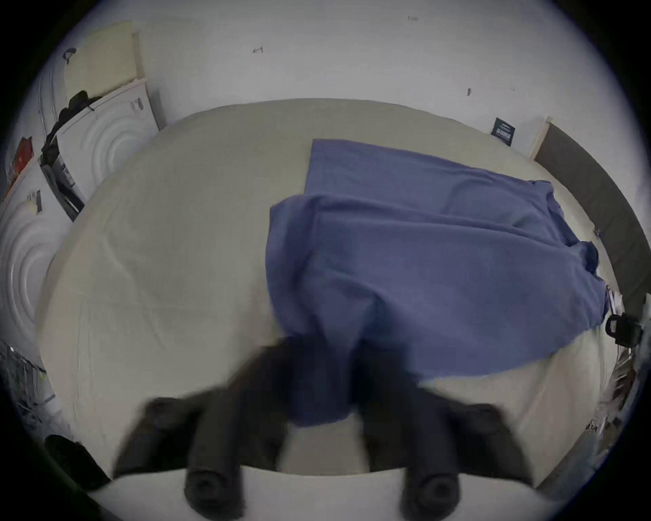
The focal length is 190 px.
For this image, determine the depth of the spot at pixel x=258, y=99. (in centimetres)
65.3cm.
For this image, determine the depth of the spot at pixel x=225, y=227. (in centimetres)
17.2cm.
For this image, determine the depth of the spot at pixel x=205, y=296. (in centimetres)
13.3cm.
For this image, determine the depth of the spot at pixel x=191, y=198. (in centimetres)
20.3cm.
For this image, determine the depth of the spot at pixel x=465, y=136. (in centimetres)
43.2cm.
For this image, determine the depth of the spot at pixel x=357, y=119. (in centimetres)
38.4cm.
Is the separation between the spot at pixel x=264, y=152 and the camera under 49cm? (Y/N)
Y.
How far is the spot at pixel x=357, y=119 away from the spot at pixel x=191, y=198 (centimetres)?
41.0cm.
